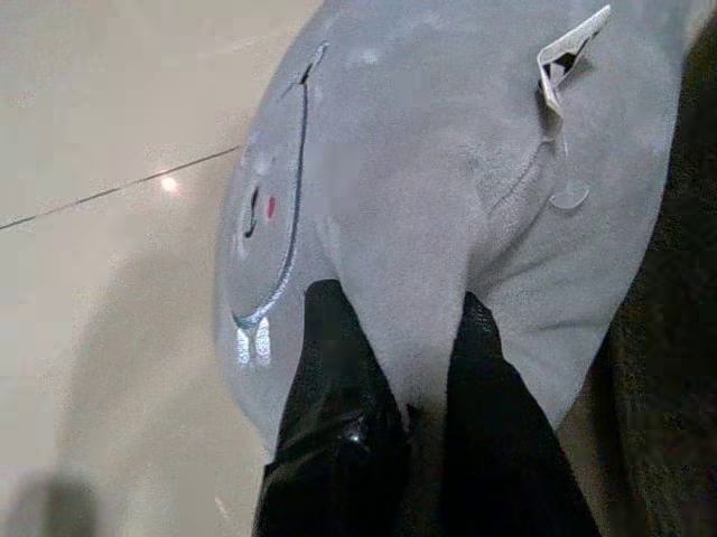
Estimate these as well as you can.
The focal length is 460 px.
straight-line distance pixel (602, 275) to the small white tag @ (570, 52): 0.055 m
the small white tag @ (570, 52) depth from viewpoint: 0.103 m
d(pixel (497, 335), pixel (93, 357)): 0.495 m
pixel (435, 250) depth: 0.071 m
